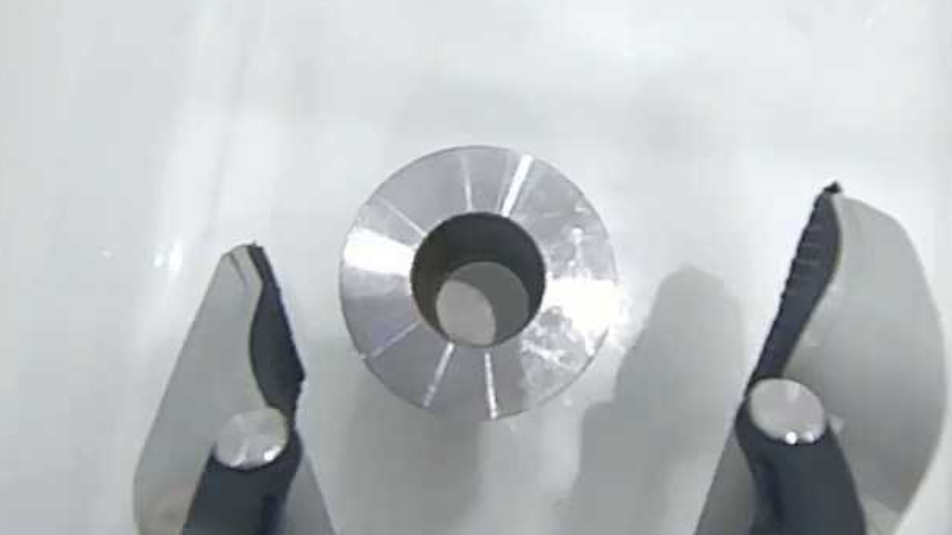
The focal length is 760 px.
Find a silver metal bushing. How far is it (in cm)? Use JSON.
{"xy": [479, 261], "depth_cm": 12.2}
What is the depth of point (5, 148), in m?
0.153
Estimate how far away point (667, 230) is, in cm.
16.1
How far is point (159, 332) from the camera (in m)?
0.151
